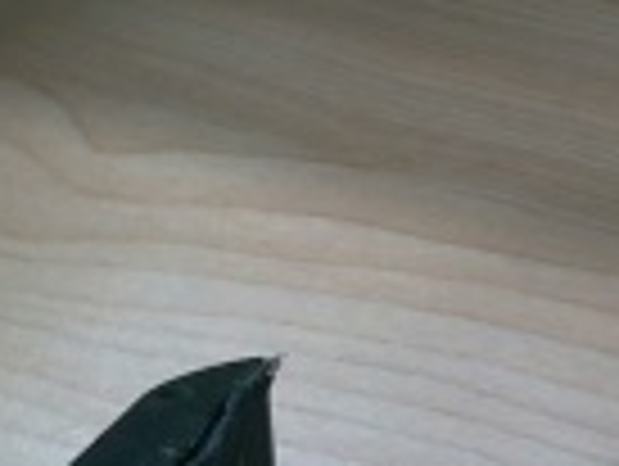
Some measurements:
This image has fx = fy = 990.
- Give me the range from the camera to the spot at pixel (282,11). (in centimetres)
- 23.2 centimetres
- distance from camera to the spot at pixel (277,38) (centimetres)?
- 22.6 centimetres
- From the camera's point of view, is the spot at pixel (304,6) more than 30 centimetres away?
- nope
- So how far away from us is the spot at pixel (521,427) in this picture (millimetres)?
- 150 millimetres
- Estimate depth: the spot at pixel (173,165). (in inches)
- 8.2 inches
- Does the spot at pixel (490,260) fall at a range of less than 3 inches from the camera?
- nope
